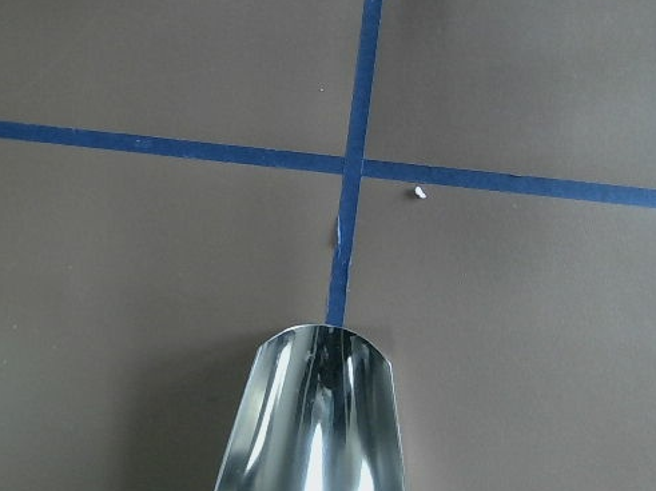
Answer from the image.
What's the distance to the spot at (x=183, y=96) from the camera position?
I'd estimate 35.2 cm.
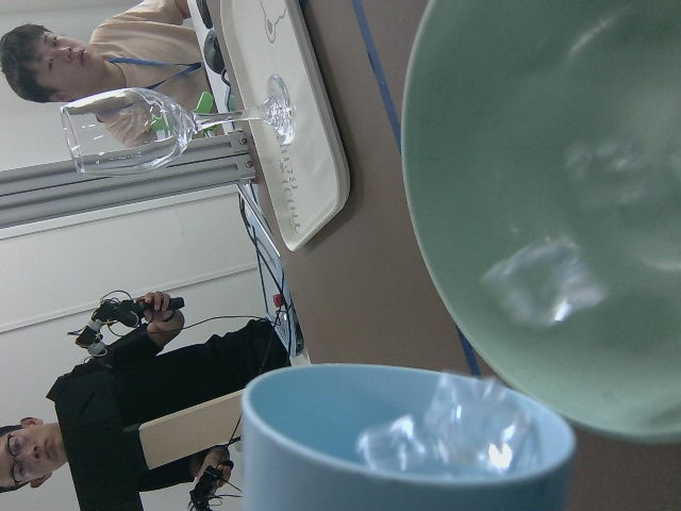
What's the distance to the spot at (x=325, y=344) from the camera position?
I'd estimate 58.0 cm.
